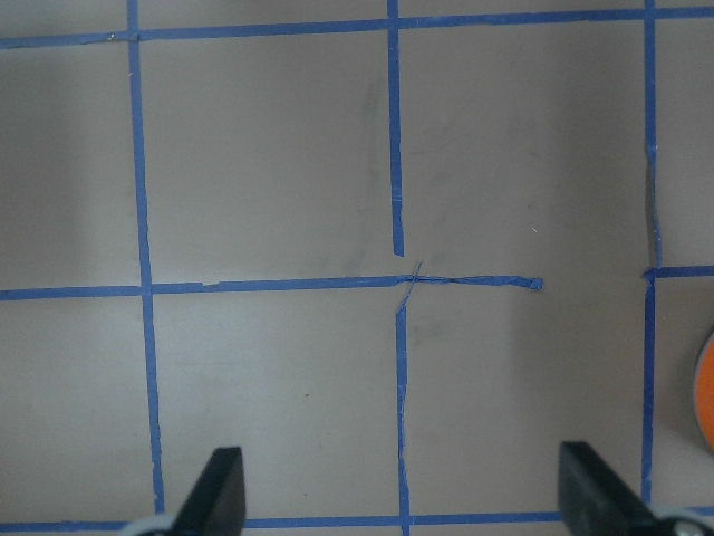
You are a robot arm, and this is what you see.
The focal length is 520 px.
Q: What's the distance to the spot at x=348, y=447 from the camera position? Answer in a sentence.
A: I'd estimate 19.8 in.
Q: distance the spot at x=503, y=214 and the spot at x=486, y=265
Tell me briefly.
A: Somewhere around 2.0 in.
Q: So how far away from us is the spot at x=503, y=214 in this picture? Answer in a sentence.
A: It's about 19.2 in away.
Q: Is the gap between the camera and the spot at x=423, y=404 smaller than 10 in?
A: No.
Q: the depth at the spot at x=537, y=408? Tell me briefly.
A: 19.6 in or so.
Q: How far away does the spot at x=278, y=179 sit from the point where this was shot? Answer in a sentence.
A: I'd say 19.3 in.
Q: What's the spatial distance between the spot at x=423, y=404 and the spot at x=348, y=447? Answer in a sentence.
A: I'd say 3.3 in.
